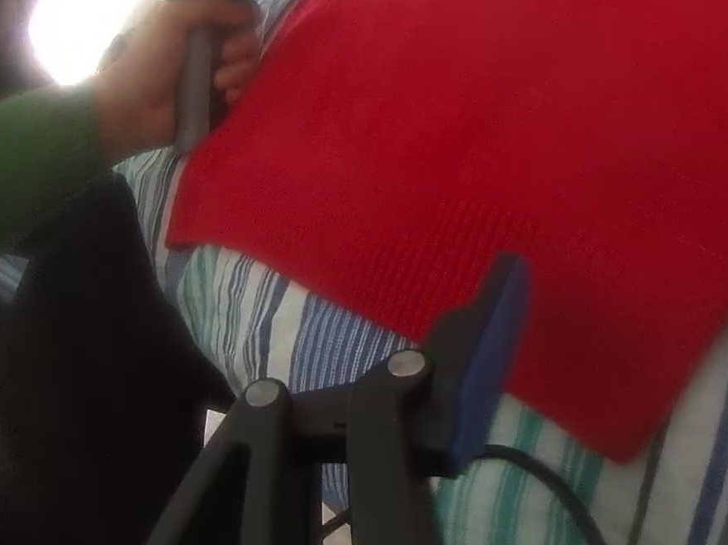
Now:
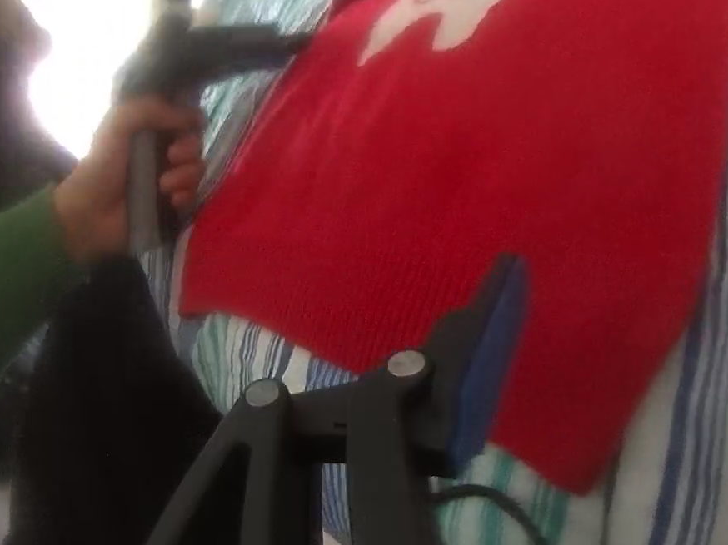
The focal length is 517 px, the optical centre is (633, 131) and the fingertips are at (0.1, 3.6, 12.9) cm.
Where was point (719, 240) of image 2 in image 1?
out of view
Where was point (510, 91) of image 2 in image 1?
[552, 13]
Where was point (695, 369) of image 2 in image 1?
out of view
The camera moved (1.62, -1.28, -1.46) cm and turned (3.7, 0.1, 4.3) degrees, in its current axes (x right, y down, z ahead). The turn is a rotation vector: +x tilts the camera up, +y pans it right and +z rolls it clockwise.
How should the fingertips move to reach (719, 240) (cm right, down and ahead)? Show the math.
Match in image 1: out of view, so can't triangulate
Depth ≈ 13.7 cm
Right of the camera = (x − centre x) × depth / focal length = (719 − 633) × 13.7 / 517 = 2.3 cm
Down from the camera = (y − centre y) × depth / focal length = (240 − 131) × 13.7 / 517 = 2.9 cm
From the fingertips = (right, down, depth) − fingertips = (2.3, 2.9, 13.7) − (0.1, 3.6, 12.9) = (2.2, -0.7, 0.8) cm
Would the fingertips close on that exact spot? maybe
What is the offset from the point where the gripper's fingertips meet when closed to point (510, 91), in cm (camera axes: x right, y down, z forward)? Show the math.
Match in image 1: (552, 13)
Lens distortion: small
With the camera's turn undone = (552, 13) rotated by (-3.7, -0.1, -4.3) degrees = (545, 54)
Shift in y = 54 − 91 = -37 px
Pixels from centre = 54 − 131 = -77 px
Depth = (focal length × move down − pixels from centre × move ahead) / shift = (517 × (-1.28) − (-77) × (-1.46)) / (-37) = (-661.76 − 112.42) / (-37) = -774.18 / (-37) = 20.9 cm
Right of the camera ≈ -5.1 cm
Down from the camera ≈ -1.7 cm
From the fingertips = (right, down, depth) − fingertips = (-5.1, -1.7, 20.9) − (0.1, 3.6, 12.9) = (-5.2, -5.3, 8.0) cm
Would the fingertips close on that exact spot? no
